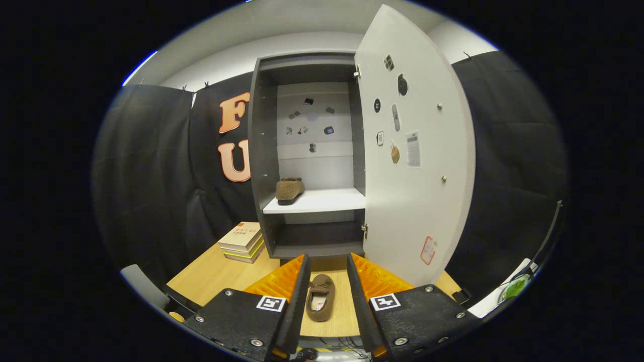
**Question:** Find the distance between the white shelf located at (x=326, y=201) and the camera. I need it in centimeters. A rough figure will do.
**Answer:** 54 centimeters

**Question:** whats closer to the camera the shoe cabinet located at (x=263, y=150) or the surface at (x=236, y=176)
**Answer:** the shoe cabinet located at (x=263, y=150)

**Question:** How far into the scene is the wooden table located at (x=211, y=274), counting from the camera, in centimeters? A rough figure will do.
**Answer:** 45 centimeters

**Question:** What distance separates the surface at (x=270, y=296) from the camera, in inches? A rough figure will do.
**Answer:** 3 inches

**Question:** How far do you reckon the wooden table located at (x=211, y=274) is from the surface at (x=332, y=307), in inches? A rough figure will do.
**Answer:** 20 inches

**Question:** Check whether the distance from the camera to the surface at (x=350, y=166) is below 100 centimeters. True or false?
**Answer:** true

